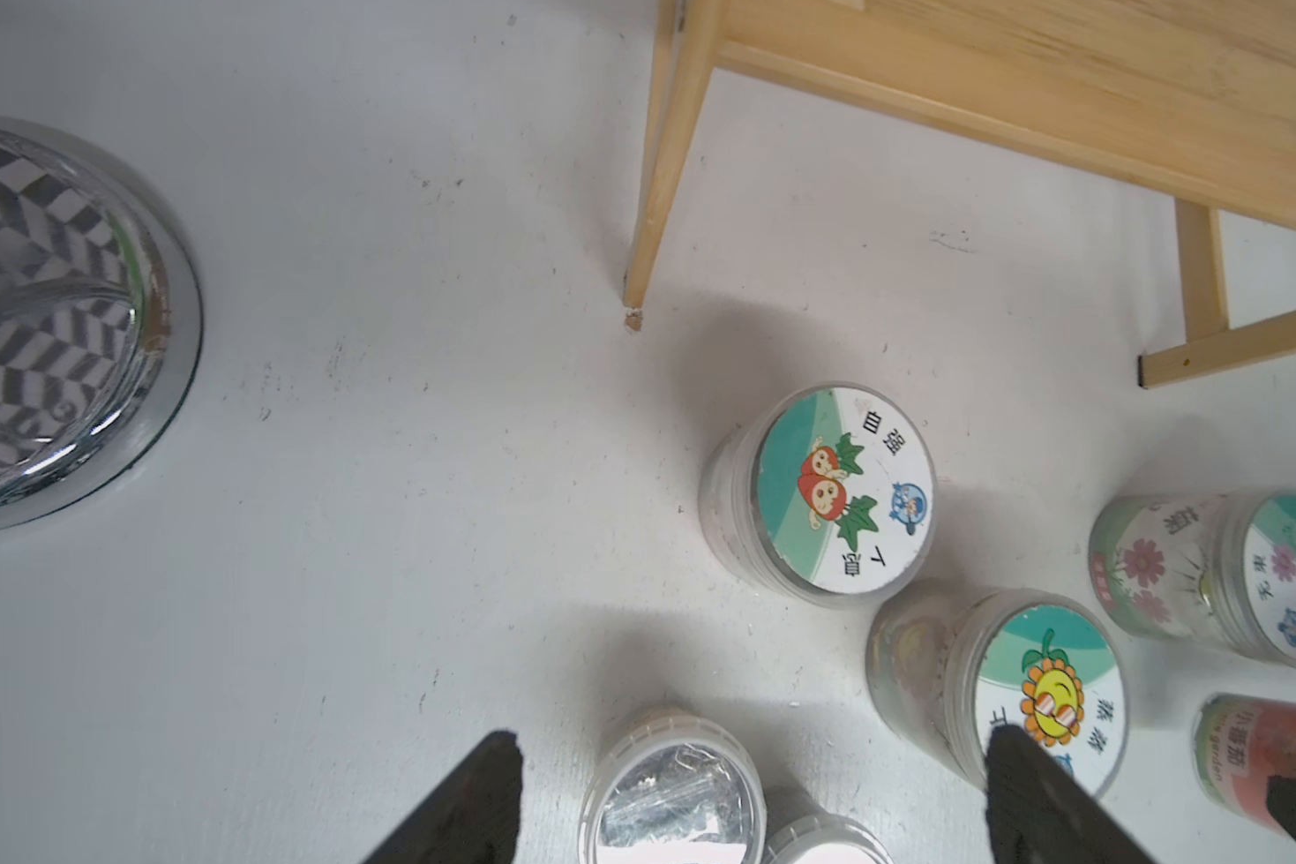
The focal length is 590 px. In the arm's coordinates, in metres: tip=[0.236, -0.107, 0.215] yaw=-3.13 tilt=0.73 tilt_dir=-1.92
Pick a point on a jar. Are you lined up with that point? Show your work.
Jar: at (1213, 570)
Where the gripper would land if lowered straight down: (603, 609)
Error right in the picture ≈ 0.286 m
Error up in the picture ≈ 0.015 m
Picture right, in the arm's axes = (cos(yaw), sin(yaw)) = (cos(-3.13), sin(-3.13)) = (-1.000, -0.012)
Picture up, in the arm's axes = (-sin(yaw), cos(yaw)) = (0.012, -1.000)
Move = error right * picture right + error up * picture up = 0.286 * (-1.000, -0.012) + 0.015 * (0.012, -1.000) = (-0.286, -0.018) m
Goal = tip + move = (0.236, -0.107) + (-0.286, -0.018) = (-0.050, -0.125) m
Length of the move = sqrt((-0.286)^2 + (-0.018)^2) = 0.287 m
Lined up (within 0.02 m)? 0.287 >= 0.02, so no
